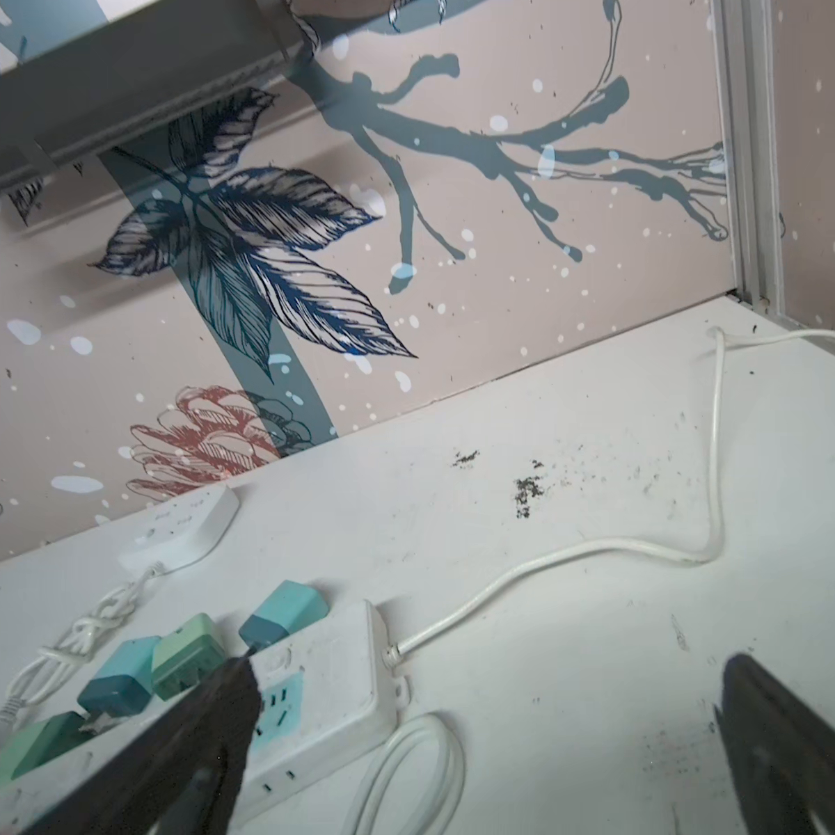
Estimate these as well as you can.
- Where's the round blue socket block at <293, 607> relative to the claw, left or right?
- left
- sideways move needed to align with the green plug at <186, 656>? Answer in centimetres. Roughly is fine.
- left: 21cm
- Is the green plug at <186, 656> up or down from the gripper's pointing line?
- down
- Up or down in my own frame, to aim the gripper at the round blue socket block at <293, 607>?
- down
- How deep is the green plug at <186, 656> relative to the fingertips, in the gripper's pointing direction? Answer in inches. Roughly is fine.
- around 6in
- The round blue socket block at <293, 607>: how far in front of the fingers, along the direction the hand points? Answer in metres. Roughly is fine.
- around 0.18m
